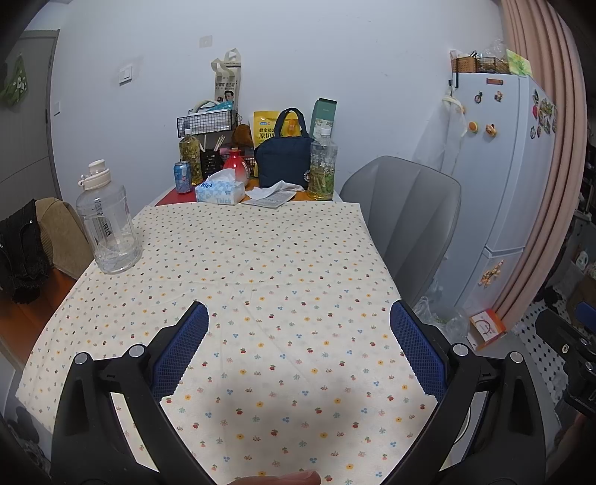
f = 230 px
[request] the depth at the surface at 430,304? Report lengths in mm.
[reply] 1071 mm
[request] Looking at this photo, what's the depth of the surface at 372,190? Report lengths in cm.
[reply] 82.2 cm
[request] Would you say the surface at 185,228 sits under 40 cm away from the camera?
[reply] No
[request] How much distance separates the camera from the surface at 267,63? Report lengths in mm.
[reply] 821 mm
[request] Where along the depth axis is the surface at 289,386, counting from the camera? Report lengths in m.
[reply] 0.231 m
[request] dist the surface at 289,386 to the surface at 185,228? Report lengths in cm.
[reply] 46.3 cm
